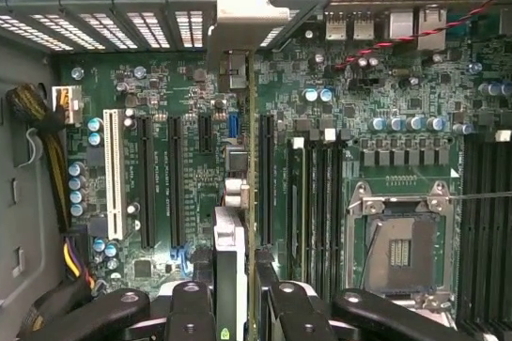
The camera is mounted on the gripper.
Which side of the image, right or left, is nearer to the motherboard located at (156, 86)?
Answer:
Left.
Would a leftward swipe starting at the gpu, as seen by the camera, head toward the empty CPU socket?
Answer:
No.
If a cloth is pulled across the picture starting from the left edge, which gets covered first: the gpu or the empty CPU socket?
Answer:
The gpu.
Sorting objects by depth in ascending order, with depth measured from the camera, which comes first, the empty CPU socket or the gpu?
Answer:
The gpu.
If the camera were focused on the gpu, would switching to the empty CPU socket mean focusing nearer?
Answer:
No.
